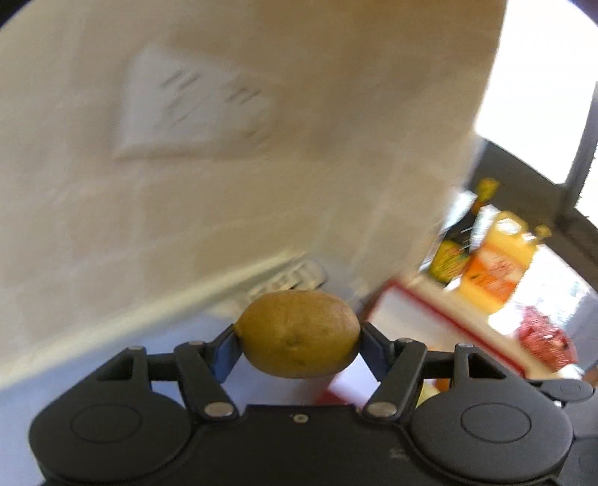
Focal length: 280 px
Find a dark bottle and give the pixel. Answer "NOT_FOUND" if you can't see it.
column 460, row 228
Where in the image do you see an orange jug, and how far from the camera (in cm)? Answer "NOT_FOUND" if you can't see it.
column 497, row 269, 50.2 cm
